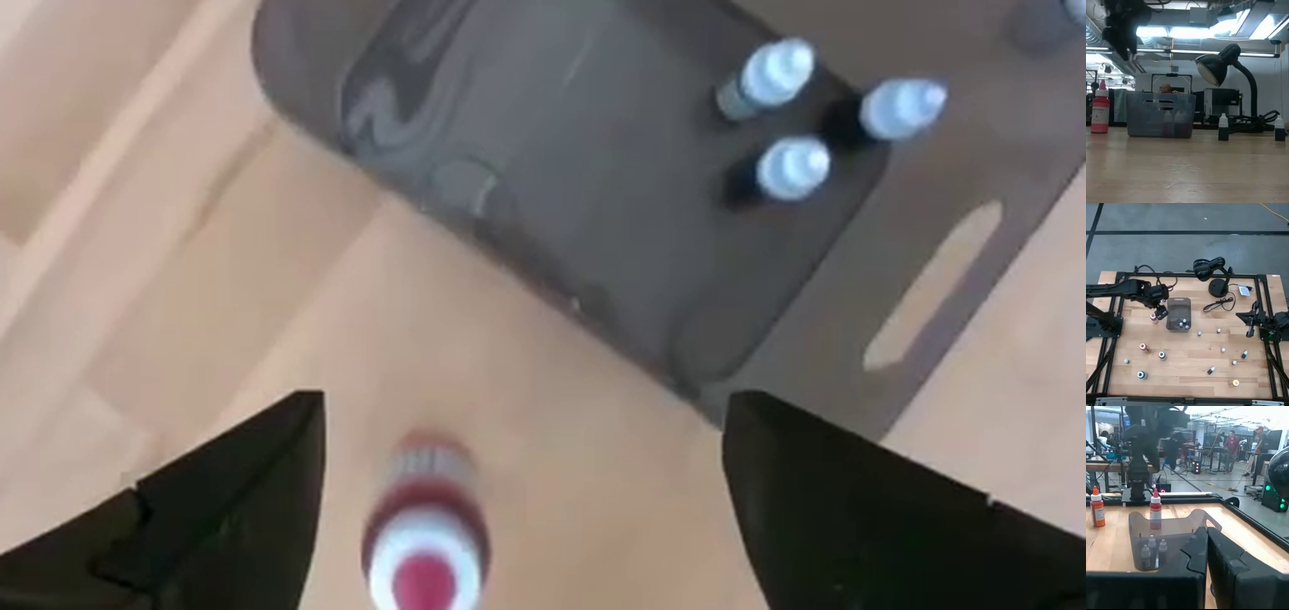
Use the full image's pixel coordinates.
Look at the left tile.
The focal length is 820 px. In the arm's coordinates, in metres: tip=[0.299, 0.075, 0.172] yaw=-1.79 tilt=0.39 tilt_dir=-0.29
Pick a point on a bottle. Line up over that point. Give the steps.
Bottle: pixel (425, 559)
Spot straight below the gripper: (444, 365)
Offset right in the picture ≈ -0.009 m
Offset up in the picture ≈ -0.041 m
Picture right, in the arm's axes = (cos(yaw), sin(yaw)) = (cos(-1.79), sin(-1.79)) = (-0.217, -0.976)
Picture up, in the arm's axes = (-sin(yaw), cos(yaw)) = (0.976, -0.217)
Move = offset right × picture right + offset up × picture up = -0.009 × (-0.217, -0.976) + (-0.041) × (0.976, -0.217) = (-0.038, 0.018) m
New position = tip + move = (0.299, 0.075) + (-0.038, 0.018) = (0.261, 0.093) m
Distance to move = √((-0.038)² + 0.018²) = 0.042 m
Lined up before moving (within 0.02 m)? 0.042 ≥ 0.02, so no
